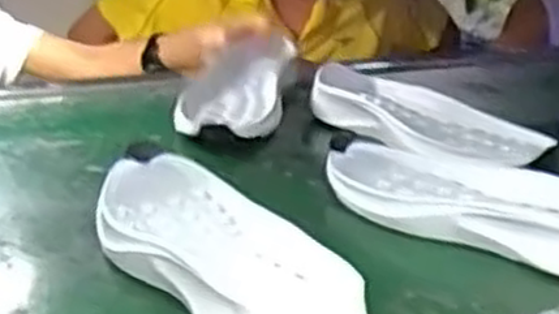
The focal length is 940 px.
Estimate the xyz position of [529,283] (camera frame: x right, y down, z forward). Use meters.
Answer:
(0.171, 0.086, 0.632)

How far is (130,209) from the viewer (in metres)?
0.68

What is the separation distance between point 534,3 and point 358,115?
1266 millimetres

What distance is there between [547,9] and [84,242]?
5.232 feet

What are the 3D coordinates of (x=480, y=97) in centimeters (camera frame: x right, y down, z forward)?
(25.8, -7.7, 119.2)

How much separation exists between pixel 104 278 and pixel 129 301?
41 millimetres

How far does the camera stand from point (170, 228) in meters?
0.66

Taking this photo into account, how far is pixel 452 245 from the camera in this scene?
0.68 m

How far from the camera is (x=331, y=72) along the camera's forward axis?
1005mm

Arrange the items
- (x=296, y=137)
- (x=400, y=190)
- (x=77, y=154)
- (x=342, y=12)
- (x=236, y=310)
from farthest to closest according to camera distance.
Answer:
(x=342, y=12) → (x=296, y=137) → (x=77, y=154) → (x=400, y=190) → (x=236, y=310)

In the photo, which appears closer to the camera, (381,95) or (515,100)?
(381,95)

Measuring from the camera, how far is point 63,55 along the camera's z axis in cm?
145.9

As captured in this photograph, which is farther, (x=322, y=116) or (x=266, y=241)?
(x=322, y=116)

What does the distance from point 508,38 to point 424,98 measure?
1.19 meters

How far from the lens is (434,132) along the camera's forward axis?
897 mm

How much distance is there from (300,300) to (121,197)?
22.3 cm

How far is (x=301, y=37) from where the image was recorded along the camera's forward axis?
5.783ft

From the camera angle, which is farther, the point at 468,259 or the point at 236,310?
the point at 468,259

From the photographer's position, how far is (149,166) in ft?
2.41

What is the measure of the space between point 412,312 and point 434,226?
0.386ft

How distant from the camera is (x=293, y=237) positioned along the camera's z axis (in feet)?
2.02

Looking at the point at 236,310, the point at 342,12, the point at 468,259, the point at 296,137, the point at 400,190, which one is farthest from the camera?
the point at 342,12

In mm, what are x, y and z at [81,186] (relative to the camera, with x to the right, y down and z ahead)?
(-158, 24, 770)
